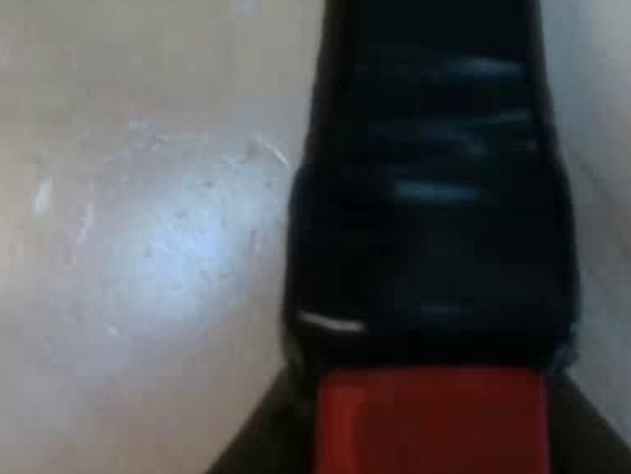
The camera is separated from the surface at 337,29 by 4 in.
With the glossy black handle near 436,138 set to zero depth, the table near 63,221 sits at 2 in.
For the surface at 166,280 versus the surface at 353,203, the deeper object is the surface at 166,280.
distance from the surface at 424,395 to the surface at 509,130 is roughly 1 in
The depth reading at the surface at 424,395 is 3 in.
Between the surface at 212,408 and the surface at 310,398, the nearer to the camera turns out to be the surface at 310,398.
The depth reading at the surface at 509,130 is 4 in.
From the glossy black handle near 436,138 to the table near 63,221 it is 3 in.
